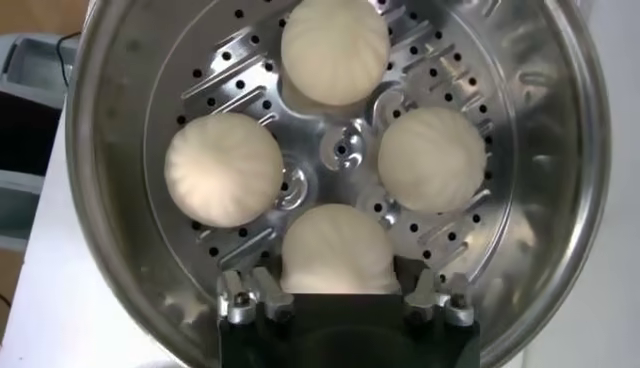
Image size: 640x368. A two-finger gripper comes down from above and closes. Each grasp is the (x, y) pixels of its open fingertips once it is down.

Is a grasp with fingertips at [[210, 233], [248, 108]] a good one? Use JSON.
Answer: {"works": true}

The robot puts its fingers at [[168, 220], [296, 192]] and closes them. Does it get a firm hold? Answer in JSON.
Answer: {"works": false, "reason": "blocked"}

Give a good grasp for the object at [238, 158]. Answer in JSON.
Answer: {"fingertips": [[203, 234], [251, 107]]}

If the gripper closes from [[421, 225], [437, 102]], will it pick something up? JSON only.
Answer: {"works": true}

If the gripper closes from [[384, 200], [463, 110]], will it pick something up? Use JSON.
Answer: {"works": true}

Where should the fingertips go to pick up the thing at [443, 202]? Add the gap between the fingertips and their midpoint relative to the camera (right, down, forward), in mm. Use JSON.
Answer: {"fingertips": [[413, 99], [441, 224]], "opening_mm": 90, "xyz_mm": [74, -16, 231]}

